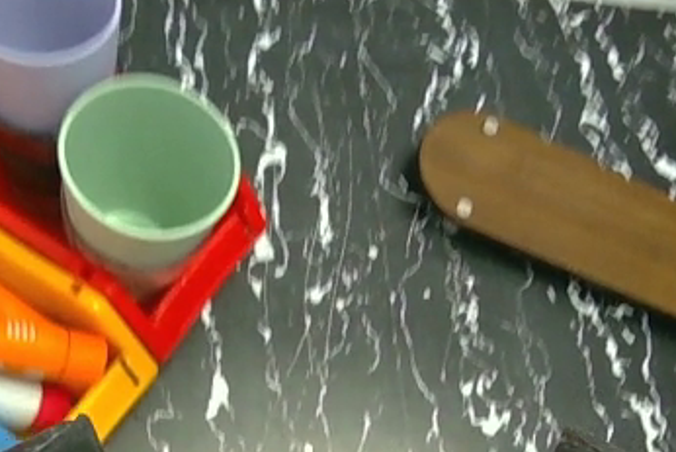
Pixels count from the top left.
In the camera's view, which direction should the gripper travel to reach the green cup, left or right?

left

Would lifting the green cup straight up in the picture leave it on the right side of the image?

no

